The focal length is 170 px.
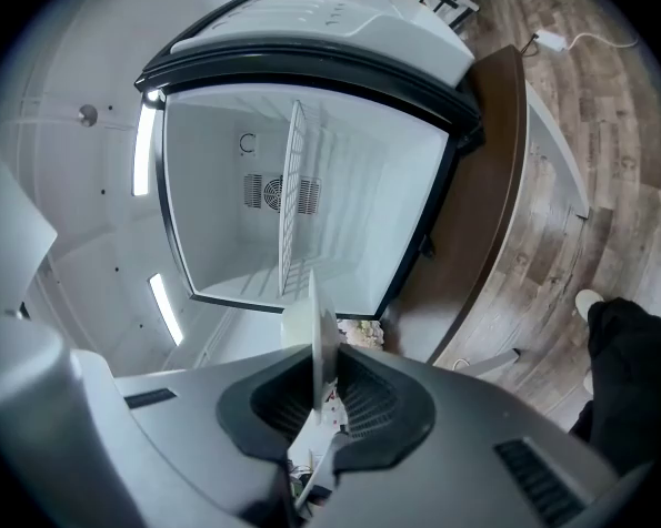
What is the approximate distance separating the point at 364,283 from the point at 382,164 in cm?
30.7

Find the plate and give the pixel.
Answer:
(318, 324)

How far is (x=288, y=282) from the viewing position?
0.403 meters

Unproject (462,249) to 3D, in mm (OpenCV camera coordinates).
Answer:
(193, -23, 205)

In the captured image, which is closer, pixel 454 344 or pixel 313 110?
pixel 313 110

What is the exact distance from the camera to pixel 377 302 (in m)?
0.359

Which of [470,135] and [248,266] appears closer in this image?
[470,135]

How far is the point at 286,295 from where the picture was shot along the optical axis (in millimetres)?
368

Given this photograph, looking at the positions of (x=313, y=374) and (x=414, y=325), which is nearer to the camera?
(x=313, y=374)

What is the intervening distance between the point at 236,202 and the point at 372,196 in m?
0.372

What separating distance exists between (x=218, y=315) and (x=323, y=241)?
4282 mm

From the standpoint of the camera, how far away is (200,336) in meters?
3.062

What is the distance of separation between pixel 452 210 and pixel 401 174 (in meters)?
0.121

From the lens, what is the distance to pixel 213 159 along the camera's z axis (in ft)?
0.931

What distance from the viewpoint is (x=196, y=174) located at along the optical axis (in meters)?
0.247

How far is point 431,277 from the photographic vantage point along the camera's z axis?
265mm

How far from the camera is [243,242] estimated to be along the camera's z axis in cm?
48.3

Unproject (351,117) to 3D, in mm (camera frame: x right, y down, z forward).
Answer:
(31, -229, 210)
